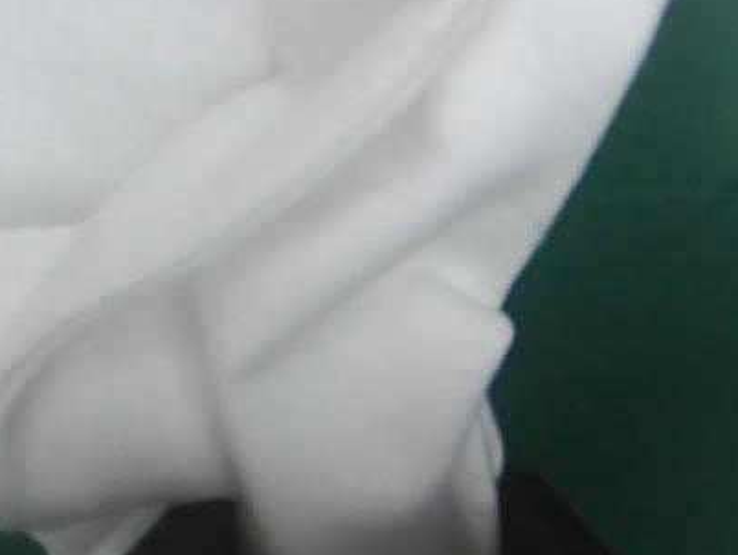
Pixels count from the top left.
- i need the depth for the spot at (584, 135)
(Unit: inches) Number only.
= 3.9
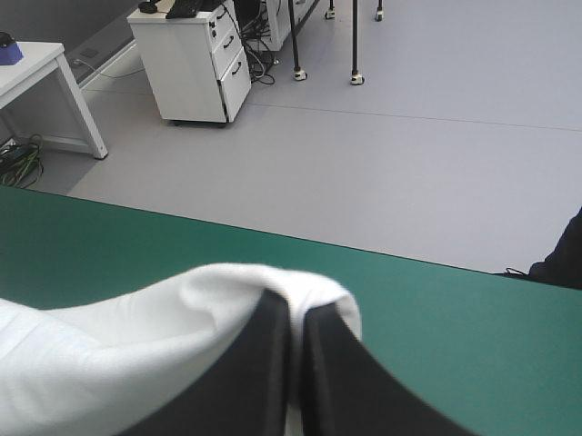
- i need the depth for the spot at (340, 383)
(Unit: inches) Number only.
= 2.9
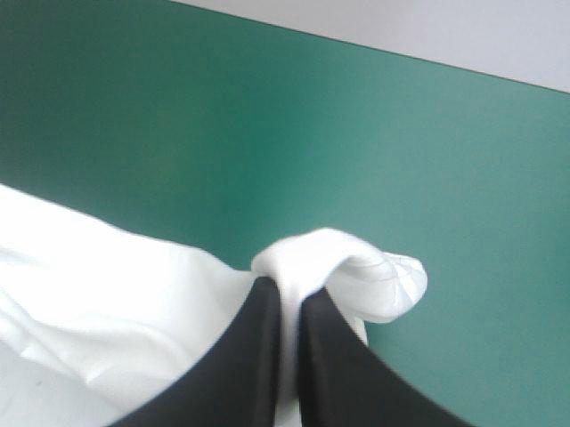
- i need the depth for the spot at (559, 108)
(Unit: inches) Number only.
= 20.2
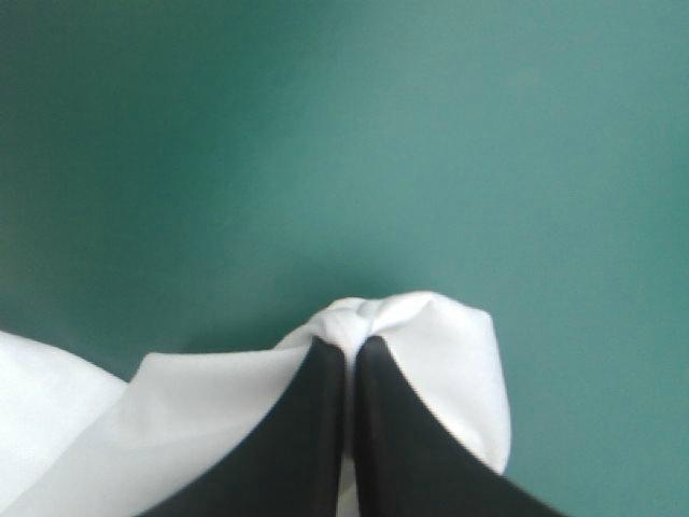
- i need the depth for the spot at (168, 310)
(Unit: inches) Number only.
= 6.9
